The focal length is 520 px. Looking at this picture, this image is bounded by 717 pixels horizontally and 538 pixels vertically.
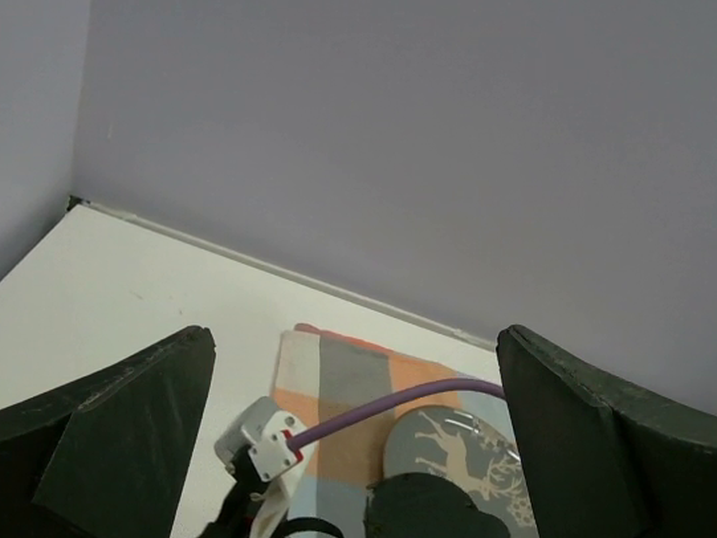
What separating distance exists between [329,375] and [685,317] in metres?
0.61

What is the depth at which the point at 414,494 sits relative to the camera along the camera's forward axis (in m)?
0.26

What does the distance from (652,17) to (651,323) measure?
0.48 m

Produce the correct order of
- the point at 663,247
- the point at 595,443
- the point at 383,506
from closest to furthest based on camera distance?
the point at 595,443 → the point at 383,506 → the point at 663,247

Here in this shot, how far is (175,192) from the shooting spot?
0.73 m

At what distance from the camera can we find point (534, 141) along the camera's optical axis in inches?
26.22

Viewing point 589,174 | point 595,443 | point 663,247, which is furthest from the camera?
point 663,247

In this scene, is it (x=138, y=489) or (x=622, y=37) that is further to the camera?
(x=622, y=37)

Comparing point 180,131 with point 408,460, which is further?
point 180,131

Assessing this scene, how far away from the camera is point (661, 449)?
0.07 metres

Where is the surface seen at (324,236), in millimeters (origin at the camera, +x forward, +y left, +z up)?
(762, 50, 47)

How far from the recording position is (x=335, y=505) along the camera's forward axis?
0.50 meters

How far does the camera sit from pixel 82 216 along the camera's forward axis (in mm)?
685

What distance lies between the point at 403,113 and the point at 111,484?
61.4 centimetres

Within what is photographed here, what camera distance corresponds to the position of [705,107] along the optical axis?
0.63 meters

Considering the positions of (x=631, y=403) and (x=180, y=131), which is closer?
(x=631, y=403)

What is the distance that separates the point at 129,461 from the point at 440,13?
0.60m

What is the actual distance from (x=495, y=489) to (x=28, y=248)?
2.065 feet

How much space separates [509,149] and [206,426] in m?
0.49

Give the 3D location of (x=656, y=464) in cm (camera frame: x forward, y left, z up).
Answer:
(6.6, -4.0, -2.6)

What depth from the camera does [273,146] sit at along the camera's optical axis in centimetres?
68.5

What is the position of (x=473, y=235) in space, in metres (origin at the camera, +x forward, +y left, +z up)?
(0.752, -0.168, 0.049)

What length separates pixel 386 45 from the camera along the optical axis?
607 millimetres
